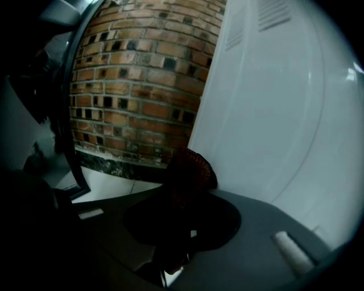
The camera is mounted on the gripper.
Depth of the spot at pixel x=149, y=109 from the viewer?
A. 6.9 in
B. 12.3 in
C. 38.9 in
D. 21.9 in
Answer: B
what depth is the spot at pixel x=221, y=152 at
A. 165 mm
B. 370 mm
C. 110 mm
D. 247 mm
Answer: C
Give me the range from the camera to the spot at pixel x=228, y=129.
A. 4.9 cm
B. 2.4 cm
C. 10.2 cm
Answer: C
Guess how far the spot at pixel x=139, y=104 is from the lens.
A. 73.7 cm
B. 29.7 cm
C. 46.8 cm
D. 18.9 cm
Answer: B
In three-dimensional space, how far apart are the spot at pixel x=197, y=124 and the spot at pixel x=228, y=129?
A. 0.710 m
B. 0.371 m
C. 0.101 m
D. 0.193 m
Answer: C
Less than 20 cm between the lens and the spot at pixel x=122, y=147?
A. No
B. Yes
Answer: A
